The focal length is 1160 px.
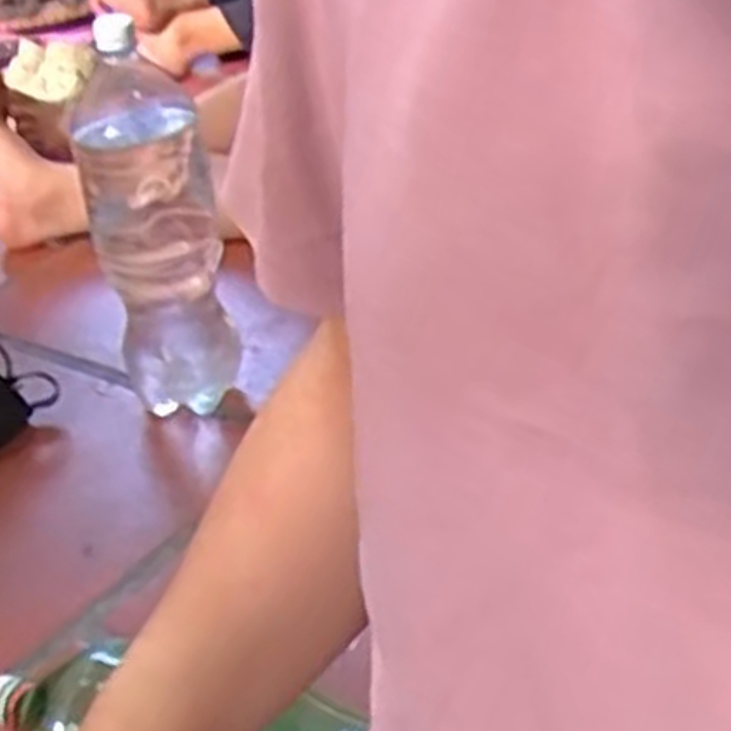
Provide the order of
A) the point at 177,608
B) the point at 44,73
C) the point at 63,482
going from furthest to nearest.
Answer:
the point at 44,73
the point at 63,482
the point at 177,608

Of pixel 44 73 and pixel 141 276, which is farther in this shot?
pixel 44 73

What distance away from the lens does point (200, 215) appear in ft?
3.312

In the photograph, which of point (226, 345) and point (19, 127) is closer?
point (226, 345)

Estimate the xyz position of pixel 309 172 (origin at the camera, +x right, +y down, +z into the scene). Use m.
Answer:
(-0.017, -0.058, 0.357)

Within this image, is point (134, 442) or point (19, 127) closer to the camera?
point (134, 442)

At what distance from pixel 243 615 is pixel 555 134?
239 mm

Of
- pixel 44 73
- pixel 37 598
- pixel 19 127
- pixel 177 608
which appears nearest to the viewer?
pixel 177 608

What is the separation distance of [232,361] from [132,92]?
0.249 m

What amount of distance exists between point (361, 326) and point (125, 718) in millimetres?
192

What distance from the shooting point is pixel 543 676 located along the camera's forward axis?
0.712 feet

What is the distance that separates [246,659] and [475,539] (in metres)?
0.193

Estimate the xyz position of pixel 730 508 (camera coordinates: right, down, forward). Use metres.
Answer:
(0.053, 0.021, 0.169)

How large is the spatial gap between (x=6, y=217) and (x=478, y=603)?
1325 mm

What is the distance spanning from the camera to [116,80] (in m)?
0.949

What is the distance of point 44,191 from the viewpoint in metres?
1.466

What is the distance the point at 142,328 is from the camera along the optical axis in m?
1.024

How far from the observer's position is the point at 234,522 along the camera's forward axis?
41.5 centimetres

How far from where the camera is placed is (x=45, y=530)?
91.3 centimetres

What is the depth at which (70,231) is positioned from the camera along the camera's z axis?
1.466 m

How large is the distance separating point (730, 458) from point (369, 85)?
11.8 cm

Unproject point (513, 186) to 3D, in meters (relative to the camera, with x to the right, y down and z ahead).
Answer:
(0.027, -0.033, 0.218)

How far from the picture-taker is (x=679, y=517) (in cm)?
17.9
